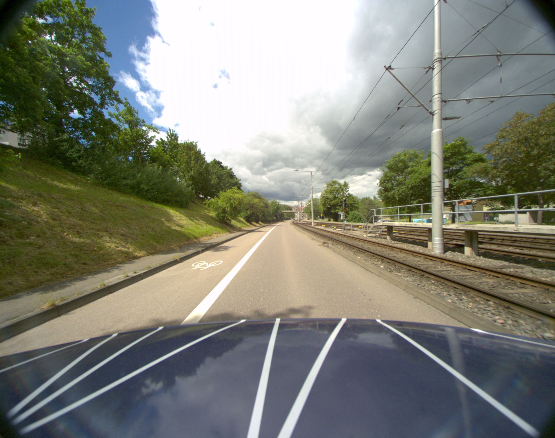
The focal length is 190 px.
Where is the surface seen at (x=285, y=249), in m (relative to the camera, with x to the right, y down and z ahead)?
(0.40, 1.52, 10.43)

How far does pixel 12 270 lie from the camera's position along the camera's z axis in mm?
4531

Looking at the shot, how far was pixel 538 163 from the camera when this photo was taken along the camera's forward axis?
43.7 feet

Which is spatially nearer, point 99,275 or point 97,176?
point 99,275

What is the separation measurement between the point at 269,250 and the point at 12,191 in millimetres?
10017

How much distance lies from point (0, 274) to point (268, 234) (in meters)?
17.8

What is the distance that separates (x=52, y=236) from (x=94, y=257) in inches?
52.6

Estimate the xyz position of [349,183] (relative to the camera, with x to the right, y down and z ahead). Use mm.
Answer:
(24454, -12890, 67036)

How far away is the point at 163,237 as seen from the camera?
10625 mm

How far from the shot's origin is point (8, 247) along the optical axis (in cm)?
504

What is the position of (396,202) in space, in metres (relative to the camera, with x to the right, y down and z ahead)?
(19.05, -2.95, 31.51)

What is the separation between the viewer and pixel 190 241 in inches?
485

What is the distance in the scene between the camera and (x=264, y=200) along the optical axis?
4921 centimetres

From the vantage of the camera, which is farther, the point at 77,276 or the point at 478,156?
the point at 478,156

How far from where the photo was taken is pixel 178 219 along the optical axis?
14907mm

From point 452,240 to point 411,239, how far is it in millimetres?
1856

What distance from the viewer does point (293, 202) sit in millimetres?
72475

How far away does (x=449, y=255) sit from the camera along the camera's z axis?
7.67 m

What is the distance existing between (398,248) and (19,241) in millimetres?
13746

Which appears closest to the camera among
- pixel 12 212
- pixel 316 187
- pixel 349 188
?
pixel 12 212

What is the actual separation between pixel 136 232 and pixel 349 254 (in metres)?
10.2

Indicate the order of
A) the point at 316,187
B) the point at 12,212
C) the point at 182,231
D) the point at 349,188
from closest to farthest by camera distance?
the point at 12,212, the point at 182,231, the point at 316,187, the point at 349,188

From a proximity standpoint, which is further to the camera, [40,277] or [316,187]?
[316,187]
